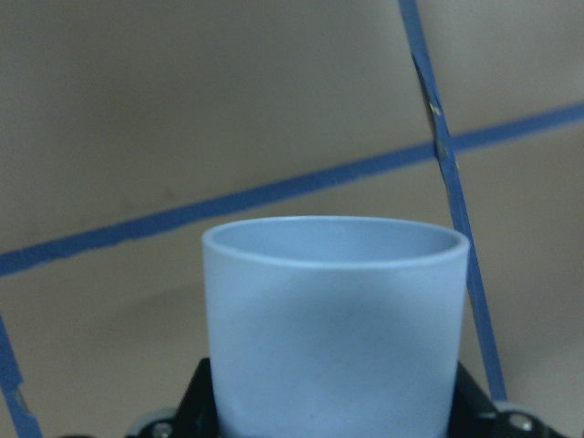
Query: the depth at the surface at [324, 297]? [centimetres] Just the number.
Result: 12.3
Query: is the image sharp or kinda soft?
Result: Kinda soft and slightly blurry
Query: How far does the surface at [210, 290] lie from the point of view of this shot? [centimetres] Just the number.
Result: 14.2
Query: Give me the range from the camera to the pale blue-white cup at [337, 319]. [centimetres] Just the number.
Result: 12.4
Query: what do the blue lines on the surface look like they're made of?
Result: Blue tape
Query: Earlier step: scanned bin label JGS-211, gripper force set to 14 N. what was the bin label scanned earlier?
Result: JGS-211
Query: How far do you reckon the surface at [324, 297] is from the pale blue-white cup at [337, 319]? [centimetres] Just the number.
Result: 0.8
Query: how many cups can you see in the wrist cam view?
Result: There is one cup.
